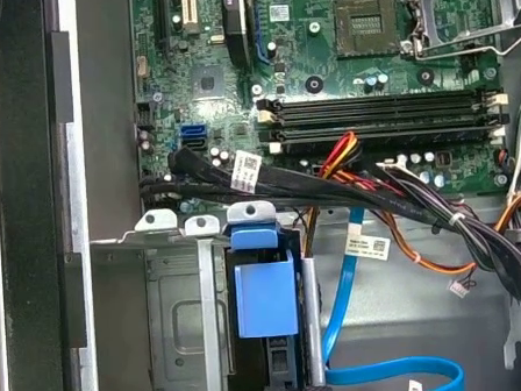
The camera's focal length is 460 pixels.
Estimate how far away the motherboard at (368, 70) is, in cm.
30.7
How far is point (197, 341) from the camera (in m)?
0.316
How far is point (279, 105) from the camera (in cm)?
29.8
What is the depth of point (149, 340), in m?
0.311
